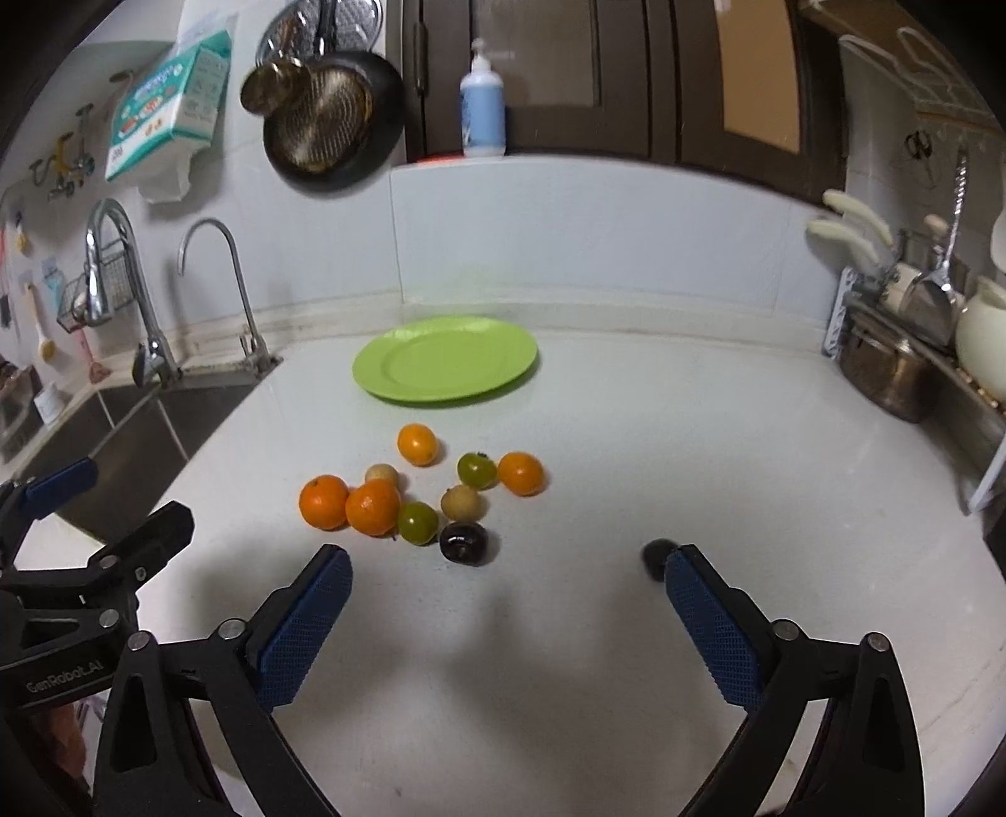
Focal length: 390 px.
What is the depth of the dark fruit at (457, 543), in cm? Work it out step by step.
Physical span ≈ 2.9 cm
Edge pixels: (440, 543), (487, 543)
Span in pixels = 487 - 440 = 47 px
Distance = focal length * physical span / span in pixels = 390 * 2.9 / 47 = 24.1 cm
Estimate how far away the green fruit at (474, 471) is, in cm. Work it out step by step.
Physical span ≈ 2.9 cm
Edge pixels: (457, 471), (496, 471)
Span in pixels = 496 - 457 = 39 px
Distance = focal length * physical span / span in pixels = 390 * 2.9 / 39 = 29.0 cm
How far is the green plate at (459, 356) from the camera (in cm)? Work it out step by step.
Physical span ≈ 21.6 cm
Edge pixels: (352, 372), (535, 345)
Span in pixels = sqrt((535 - 352)^2 + (372 - 345)^2) = 185 px
Distance = focal length * physical span / span in pixels = 390 * 21.6 / 185 = 45.5 cm
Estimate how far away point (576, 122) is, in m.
0.419
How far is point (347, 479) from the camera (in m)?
0.299
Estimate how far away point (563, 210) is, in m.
0.448
